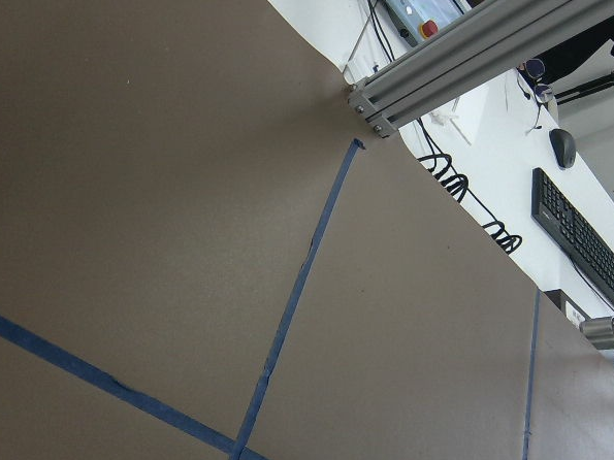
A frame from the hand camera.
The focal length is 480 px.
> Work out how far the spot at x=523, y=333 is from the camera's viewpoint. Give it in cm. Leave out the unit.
67.4
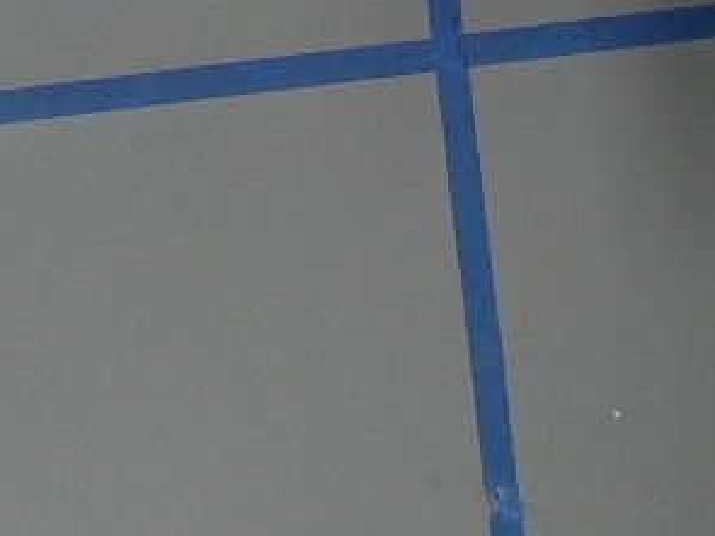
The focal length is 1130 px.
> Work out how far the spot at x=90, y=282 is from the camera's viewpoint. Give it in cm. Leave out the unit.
33.7
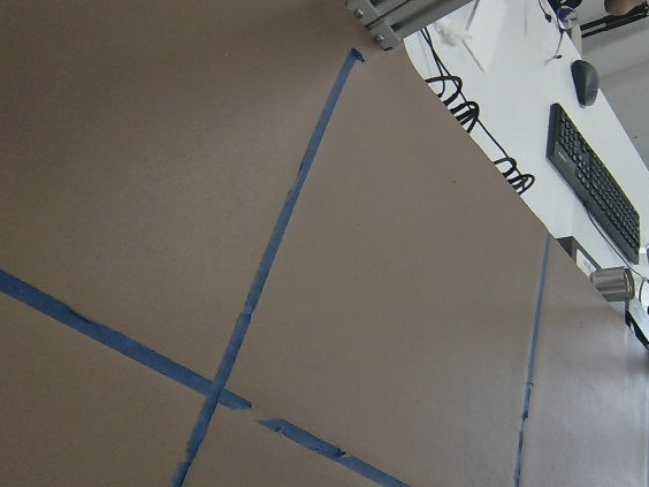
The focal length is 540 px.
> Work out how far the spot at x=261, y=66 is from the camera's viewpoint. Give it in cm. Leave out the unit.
43.3
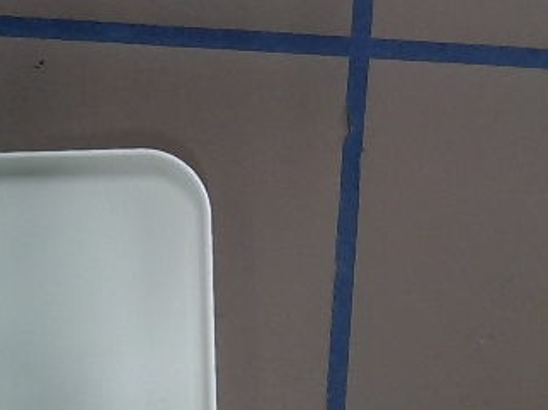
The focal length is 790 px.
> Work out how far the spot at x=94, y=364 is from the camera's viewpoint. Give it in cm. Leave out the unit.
38.2
